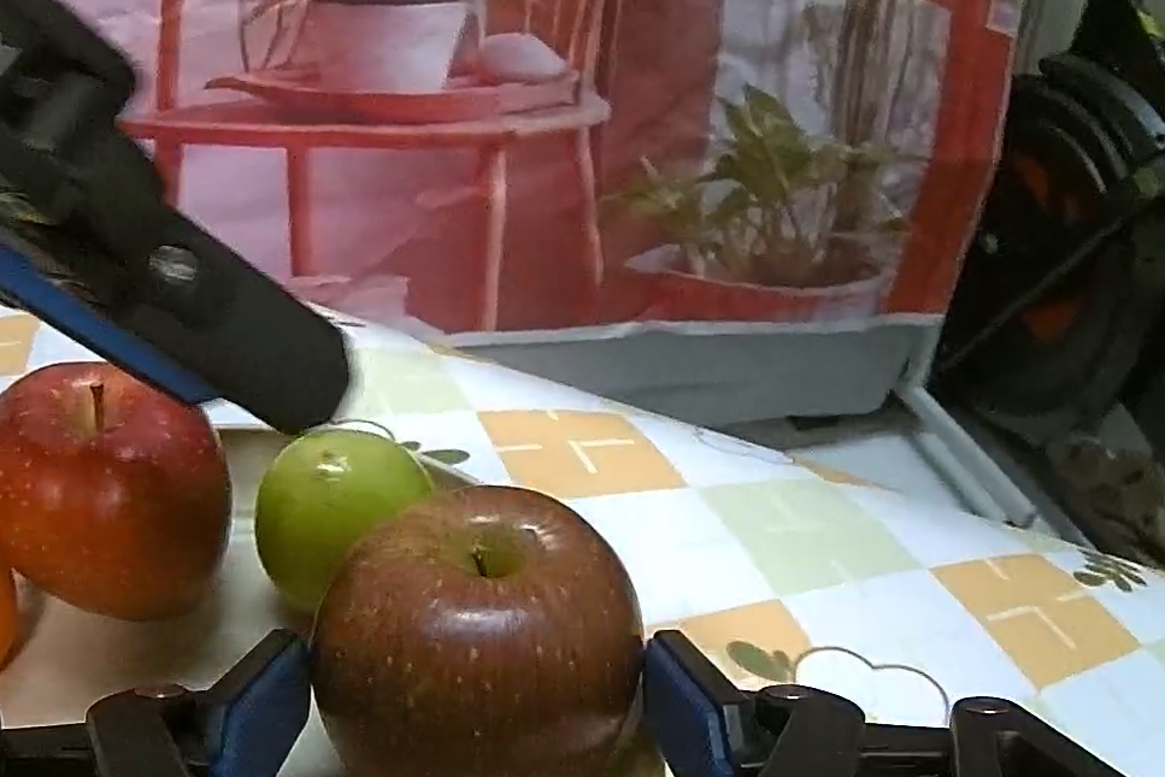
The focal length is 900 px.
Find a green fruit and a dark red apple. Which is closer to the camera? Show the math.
Green fruit: pixel (329, 486), depth: about 19.6 cm
Dark red apple: pixel (476, 631), depth: about 13.1 cm
Compare the depths: 13.1 < 19.6
Closer: dark red apple
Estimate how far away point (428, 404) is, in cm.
31.4
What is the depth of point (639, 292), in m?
0.947
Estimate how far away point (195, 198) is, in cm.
79.3
